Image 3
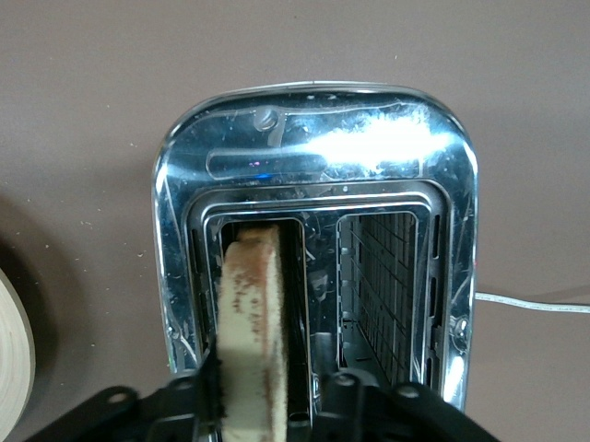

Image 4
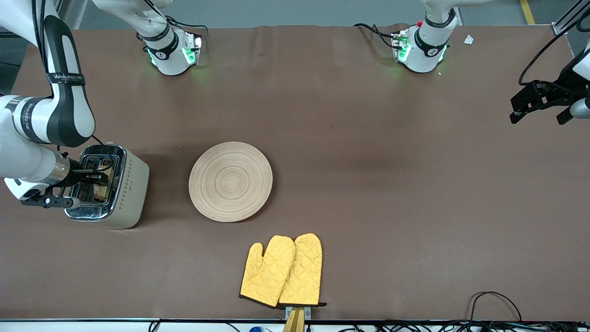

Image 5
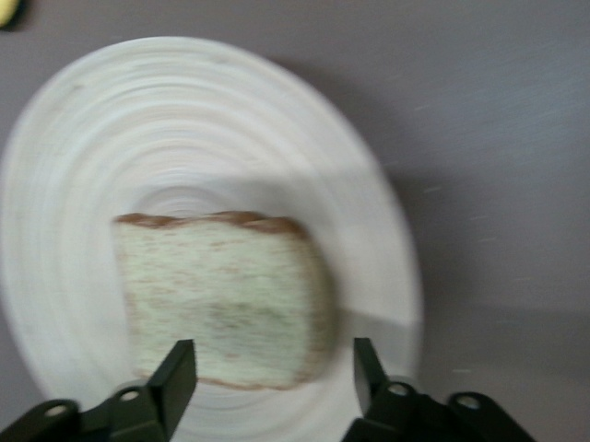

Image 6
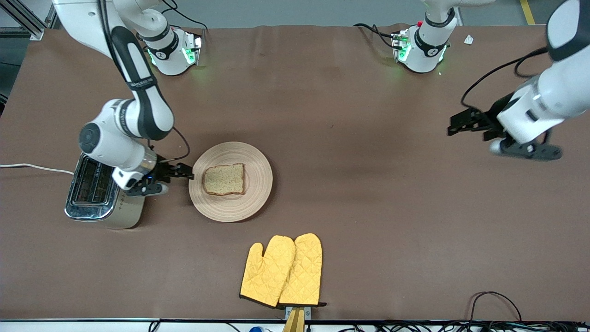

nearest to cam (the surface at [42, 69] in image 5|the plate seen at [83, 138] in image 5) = plate seen at [83, 138] in image 5
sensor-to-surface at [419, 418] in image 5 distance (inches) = 4
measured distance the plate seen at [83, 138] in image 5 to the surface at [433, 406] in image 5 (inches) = 10
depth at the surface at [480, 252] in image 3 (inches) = 14
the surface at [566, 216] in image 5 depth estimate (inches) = 7
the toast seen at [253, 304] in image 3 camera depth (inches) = 6
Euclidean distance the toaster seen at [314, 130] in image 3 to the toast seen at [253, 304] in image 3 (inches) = 3
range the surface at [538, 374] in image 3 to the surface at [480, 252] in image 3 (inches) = 7
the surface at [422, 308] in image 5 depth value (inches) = 8
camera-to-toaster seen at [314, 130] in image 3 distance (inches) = 6
